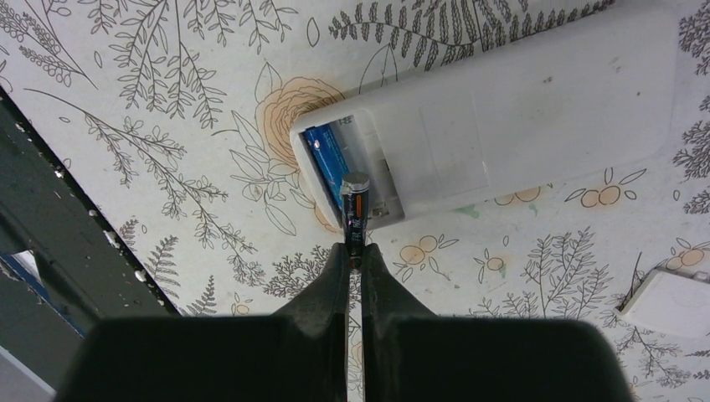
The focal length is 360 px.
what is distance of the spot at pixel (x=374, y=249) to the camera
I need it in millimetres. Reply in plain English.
The spot at pixel (x=374, y=249) appears at a camera distance of 133 millimetres.
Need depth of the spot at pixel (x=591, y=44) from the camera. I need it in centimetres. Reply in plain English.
The distance between the lens and the spot at pixel (x=591, y=44) is 11.2 centimetres.
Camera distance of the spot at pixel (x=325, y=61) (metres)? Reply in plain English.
From where the picture was taken, the spot at pixel (x=325, y=61) is about 0.135 metres away.
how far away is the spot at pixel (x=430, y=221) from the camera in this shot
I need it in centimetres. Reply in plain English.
The spot at pixel (x=430, y=221) has a depth from the camera of 17.0 centimetres.
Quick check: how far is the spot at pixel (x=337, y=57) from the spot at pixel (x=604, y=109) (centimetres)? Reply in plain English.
As the crow flies, the spot at pixel (x=337, y=57) to the spot at pixel (x=604, y=109) is 9.5 centimetres.
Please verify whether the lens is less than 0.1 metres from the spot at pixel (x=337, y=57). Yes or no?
No.
